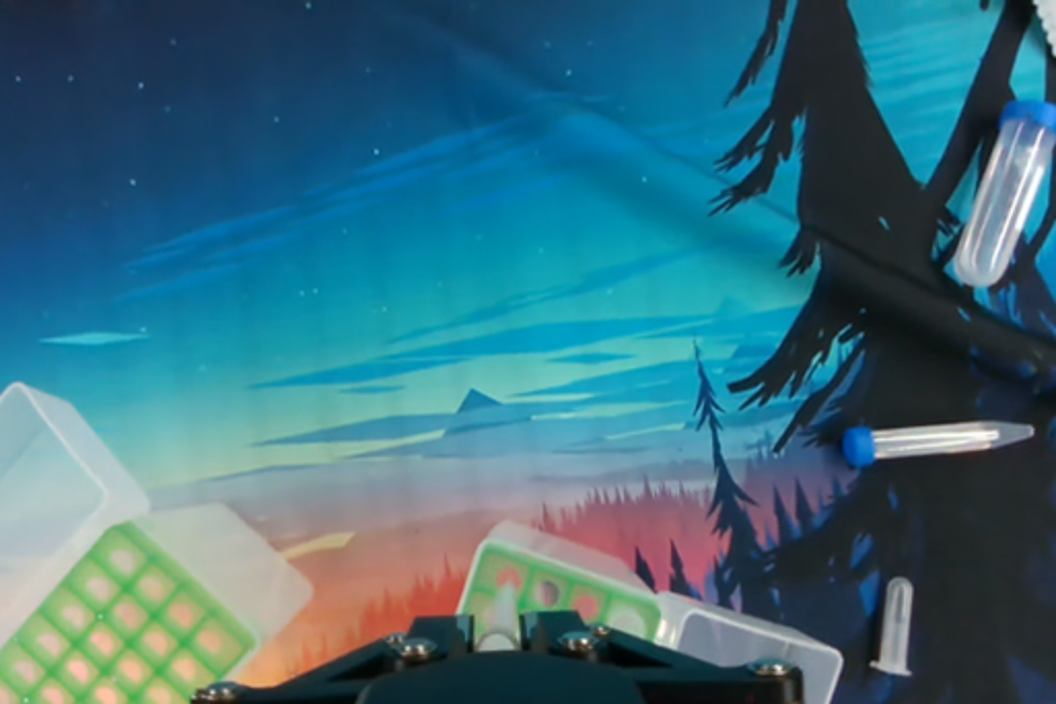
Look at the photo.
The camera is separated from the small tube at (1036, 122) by 0.519m.
